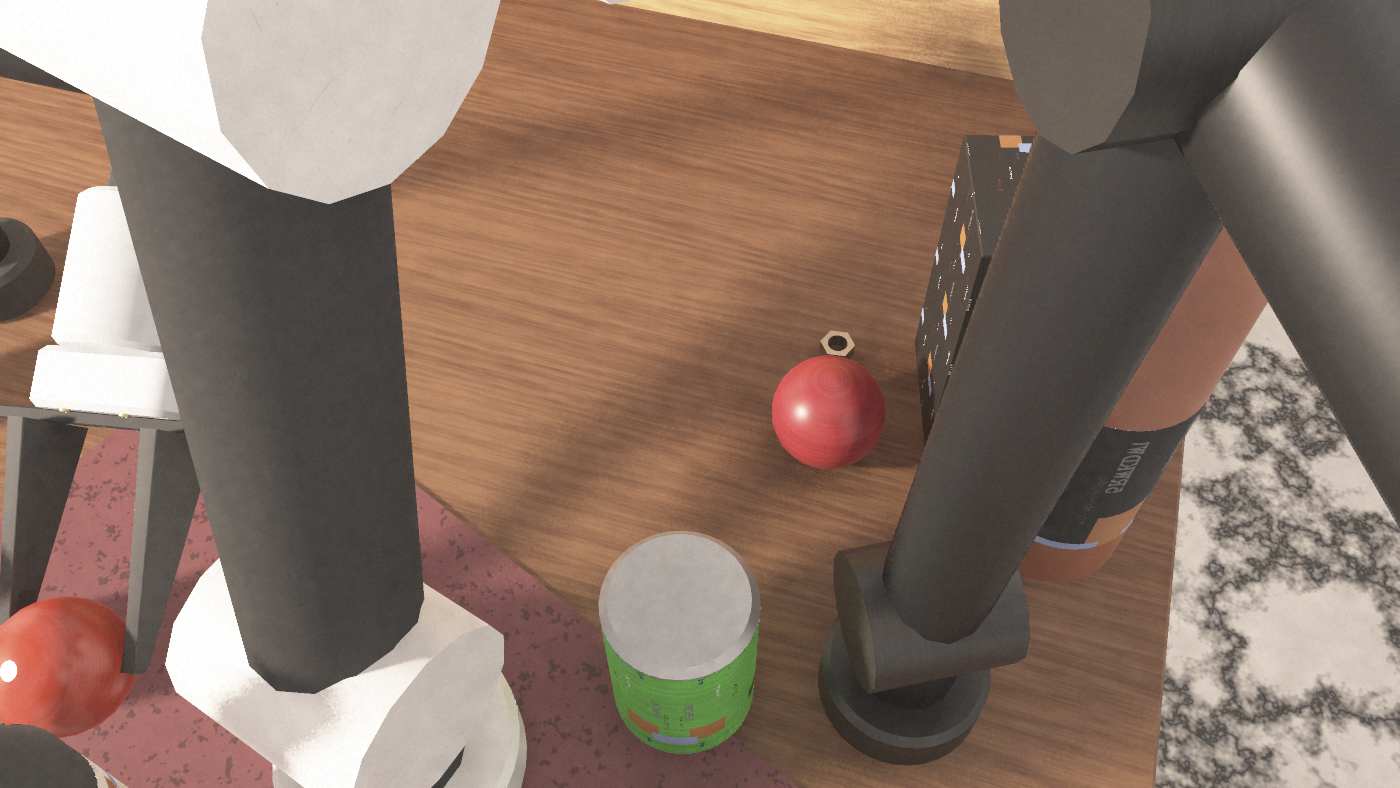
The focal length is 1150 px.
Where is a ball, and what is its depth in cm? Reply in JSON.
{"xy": [828, 412], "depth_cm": 64.1}
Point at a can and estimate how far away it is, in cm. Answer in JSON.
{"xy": [681, 639], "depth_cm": 50.9}
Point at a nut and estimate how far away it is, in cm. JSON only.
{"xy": [837, 340], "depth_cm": 74.1}
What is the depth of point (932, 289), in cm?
68.4
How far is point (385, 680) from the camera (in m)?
0.427
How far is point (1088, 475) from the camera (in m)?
0.554
